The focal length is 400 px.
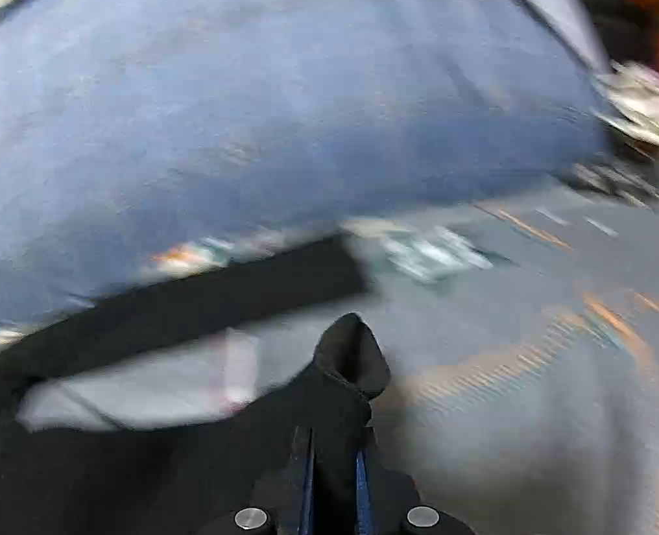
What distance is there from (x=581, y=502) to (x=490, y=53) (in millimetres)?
469

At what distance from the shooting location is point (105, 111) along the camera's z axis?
391 millimetres

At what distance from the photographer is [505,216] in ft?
1.135

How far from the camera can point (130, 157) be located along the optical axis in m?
0.404

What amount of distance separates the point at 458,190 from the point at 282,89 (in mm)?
229

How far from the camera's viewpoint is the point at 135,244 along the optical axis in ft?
1.419

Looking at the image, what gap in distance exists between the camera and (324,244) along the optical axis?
355 mm

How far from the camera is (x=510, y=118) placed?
1.401 ft

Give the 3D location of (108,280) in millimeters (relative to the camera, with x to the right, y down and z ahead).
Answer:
(-273, 7, 444)

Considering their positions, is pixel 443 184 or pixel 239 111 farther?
pixel 443 184

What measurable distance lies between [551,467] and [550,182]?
39.0 centimetres

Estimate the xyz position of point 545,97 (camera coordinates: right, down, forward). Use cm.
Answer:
(26.8, -22.7, 42.3)

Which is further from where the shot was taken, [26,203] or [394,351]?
[26,203]

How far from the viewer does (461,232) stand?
1.076ft

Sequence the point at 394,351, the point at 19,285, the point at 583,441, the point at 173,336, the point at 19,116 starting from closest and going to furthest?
the point at 583,441
the point at 394,351
the point at 173,336
the point at 19,116
the point at 19,285

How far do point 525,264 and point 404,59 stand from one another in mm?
279

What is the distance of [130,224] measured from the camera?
42.3cm
